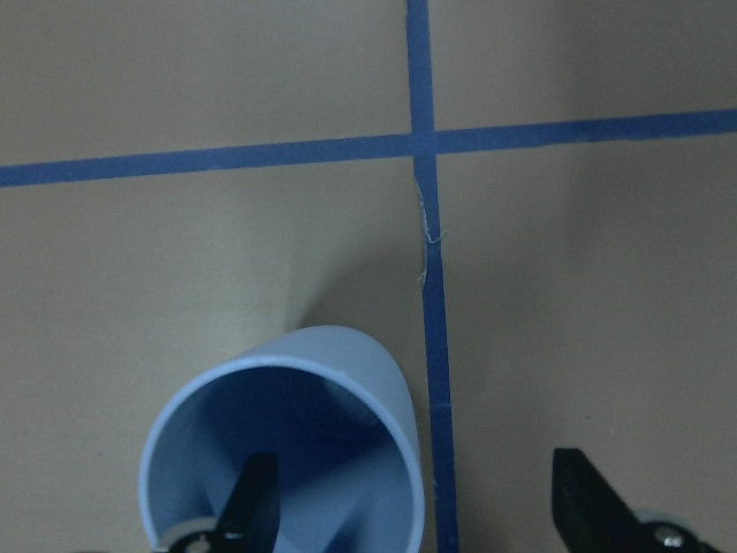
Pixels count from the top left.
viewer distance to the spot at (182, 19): 238 mm
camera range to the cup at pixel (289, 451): 225 mm
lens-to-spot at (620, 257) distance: 229 mm
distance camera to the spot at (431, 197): 235 mm
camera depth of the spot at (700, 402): 232 mm
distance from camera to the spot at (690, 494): 236 mm
